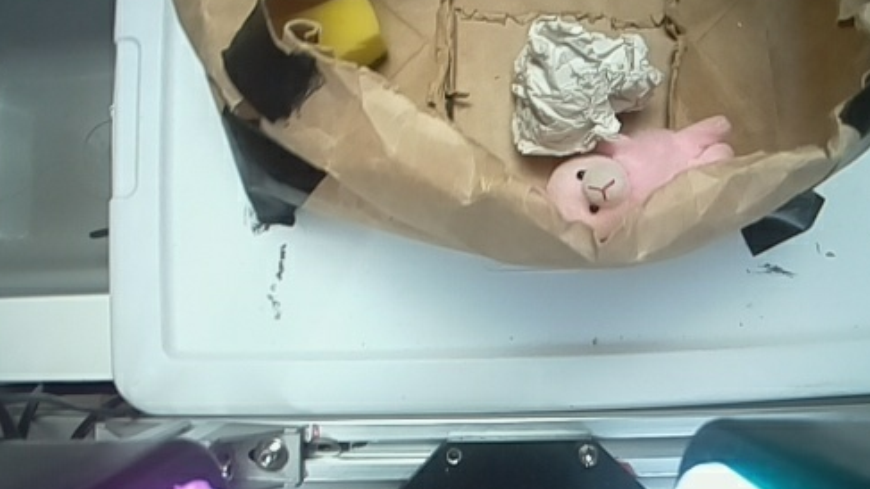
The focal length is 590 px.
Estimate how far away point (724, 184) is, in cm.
16.0
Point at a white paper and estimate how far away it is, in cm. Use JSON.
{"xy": [579, 75], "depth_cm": 22.8}
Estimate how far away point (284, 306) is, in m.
0.287
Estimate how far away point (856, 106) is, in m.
0.156
